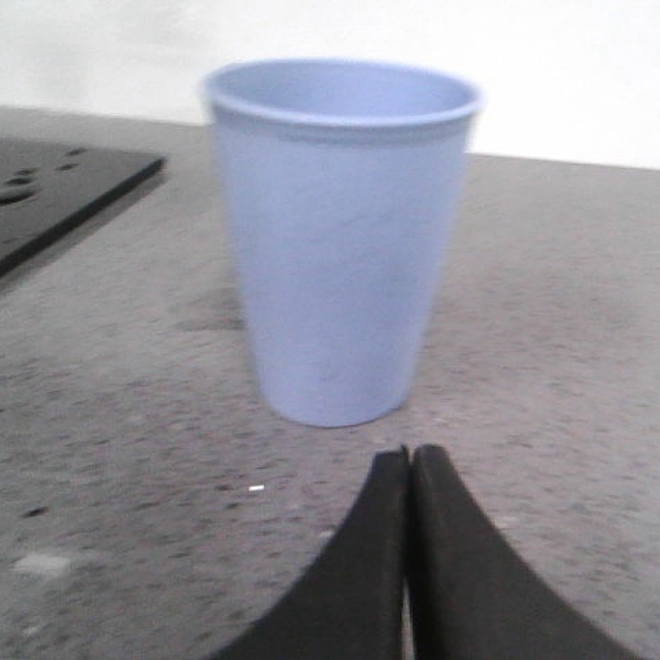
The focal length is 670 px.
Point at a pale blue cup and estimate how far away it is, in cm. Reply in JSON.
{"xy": [341, 151], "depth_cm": 16.7}
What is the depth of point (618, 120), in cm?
52.0
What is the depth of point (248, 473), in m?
0.208
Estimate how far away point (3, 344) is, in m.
0.258
